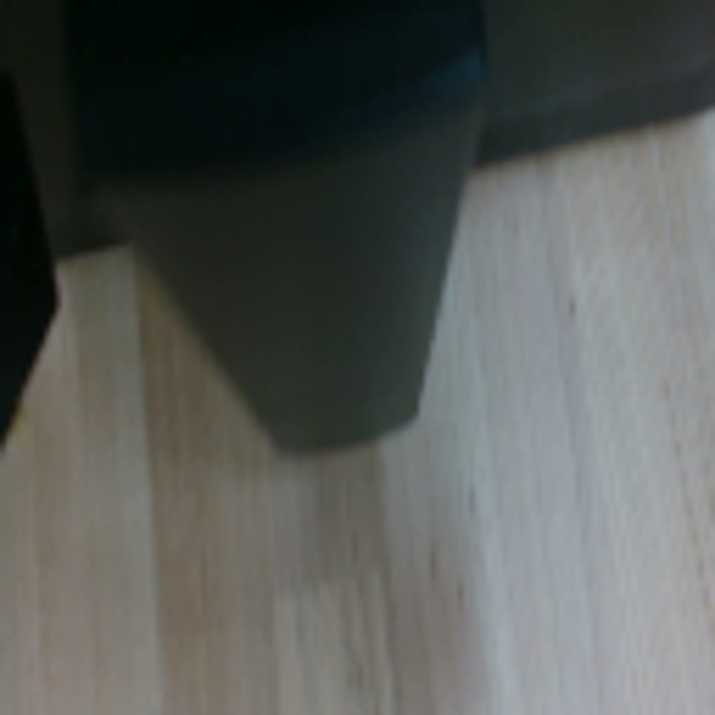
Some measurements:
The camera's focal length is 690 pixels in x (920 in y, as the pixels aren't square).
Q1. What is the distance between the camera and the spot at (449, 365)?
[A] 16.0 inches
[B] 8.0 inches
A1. [B]

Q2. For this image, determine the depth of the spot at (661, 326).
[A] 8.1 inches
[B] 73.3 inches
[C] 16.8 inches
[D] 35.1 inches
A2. [A]

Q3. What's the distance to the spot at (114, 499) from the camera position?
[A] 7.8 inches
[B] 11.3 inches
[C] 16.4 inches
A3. [A]

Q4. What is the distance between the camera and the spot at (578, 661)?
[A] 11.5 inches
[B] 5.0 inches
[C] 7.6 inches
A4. [C]

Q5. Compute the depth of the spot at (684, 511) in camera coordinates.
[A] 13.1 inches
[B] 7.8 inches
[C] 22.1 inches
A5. [B]

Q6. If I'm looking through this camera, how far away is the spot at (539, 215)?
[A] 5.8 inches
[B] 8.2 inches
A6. [B]

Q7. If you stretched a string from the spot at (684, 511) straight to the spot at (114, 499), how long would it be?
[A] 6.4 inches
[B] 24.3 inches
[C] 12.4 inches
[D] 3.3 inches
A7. [A]

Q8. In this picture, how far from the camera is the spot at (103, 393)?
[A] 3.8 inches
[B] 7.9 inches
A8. [B]

